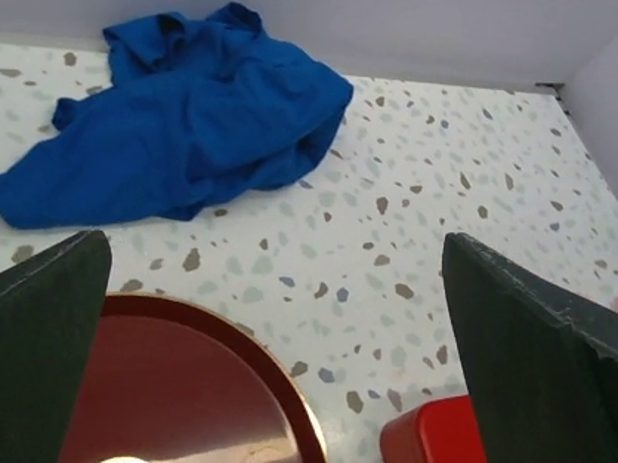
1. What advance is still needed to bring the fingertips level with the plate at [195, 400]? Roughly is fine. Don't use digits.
Eight centimetres.
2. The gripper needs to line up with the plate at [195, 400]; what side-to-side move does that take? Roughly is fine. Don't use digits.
Left eight centimetres.
